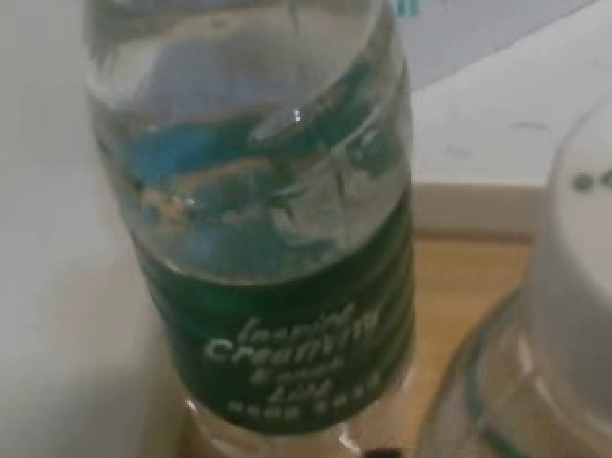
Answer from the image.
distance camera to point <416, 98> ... 15.2 inches
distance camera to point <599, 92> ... 15.0 inches
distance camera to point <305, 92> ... 7.7 inches
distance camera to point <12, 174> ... 14.8 inches
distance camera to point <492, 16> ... 15.0 inches
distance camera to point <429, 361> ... 12.7 inches
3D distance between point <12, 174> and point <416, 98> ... 5.1 inches
